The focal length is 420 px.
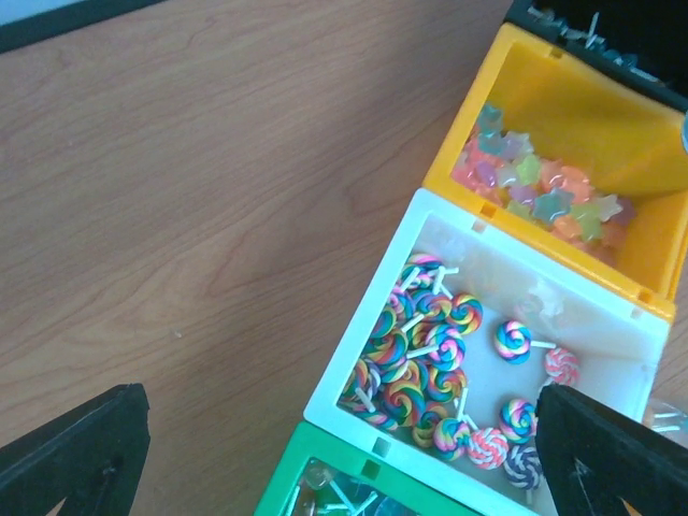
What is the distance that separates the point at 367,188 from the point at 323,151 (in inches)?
1.58

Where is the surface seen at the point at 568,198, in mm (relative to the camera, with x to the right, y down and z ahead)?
(160, -43, 292)

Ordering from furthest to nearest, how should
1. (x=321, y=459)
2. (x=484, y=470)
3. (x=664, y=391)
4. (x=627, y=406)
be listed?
(x=664, y=391)
(x=484, y=470)
(x=627, y=406)
(x=321, y=459)

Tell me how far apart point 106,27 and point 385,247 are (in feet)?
0.81

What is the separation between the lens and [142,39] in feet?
0.96

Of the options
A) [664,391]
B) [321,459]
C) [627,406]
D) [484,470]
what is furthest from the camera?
[664,391]

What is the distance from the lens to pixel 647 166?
0.879 feet

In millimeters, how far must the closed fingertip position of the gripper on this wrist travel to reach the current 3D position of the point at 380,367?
146

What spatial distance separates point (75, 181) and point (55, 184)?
12mm

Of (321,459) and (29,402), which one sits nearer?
(321,459)

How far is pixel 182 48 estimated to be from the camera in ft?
0.96

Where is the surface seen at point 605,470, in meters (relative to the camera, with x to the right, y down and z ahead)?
(0.045, 0.035, 0.070)

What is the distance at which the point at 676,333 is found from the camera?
11.51 inches

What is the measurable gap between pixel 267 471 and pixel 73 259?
16.9 centimetres

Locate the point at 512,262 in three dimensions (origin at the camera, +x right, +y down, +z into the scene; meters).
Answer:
(0.086, 0.001, 0.210)

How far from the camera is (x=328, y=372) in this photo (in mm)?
177

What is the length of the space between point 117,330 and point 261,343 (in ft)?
0.27

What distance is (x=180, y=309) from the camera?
0.826ft

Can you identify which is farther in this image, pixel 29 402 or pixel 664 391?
pixel 664 391

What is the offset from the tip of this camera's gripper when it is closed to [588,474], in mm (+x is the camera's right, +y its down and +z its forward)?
(46, 6, -16)

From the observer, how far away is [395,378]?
23.2 centimetres

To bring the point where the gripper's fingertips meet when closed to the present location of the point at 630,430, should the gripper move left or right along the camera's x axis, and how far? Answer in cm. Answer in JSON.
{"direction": "right", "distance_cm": 4.7}

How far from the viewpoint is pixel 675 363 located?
0.941 ft

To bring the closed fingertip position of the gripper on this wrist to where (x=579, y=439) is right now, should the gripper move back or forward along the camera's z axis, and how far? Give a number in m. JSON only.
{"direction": "back", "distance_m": 0.018}

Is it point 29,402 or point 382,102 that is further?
point 382,102

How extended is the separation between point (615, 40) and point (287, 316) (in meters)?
0.33

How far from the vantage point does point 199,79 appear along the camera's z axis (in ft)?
0.95
